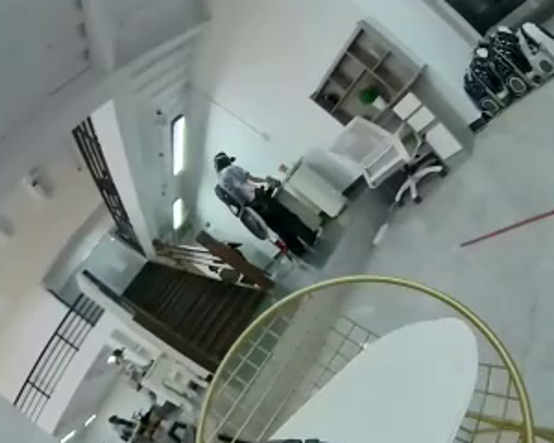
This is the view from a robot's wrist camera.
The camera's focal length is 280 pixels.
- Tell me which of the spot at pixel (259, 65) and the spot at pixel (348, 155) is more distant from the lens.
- The spot at pixel (259, 65).
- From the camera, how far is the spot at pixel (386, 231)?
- Approx. 2.14 m.
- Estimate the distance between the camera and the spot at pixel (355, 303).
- Approx. 1.78 m.
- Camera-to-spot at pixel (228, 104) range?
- Approx. 3.25 m.
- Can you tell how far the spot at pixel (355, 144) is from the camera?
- Approx. 2.07 m.
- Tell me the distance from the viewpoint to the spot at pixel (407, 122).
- Approx. 1.90 m.
